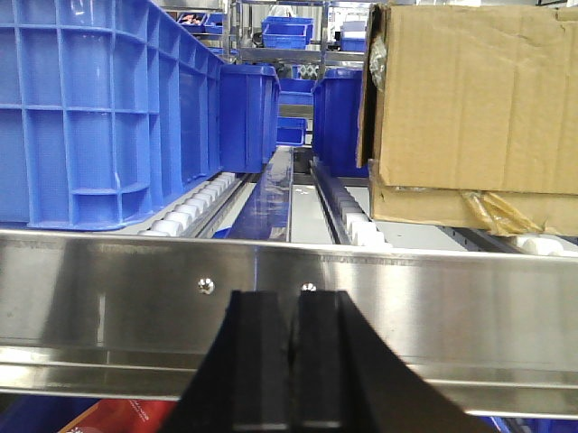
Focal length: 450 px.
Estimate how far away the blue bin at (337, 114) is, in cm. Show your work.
Actual span ≈ 17.3 cm
Edge pixels: (335, 69), (341, 175)
Apparent span = √((341 - 335)² + (175 - 69)²) = 106 px
Depth = focal length · actual span / apparent span = 450 · 17.3 / 106 = 73.4 cm
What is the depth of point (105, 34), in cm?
29.4
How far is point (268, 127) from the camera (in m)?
0.836
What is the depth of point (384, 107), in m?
0.404
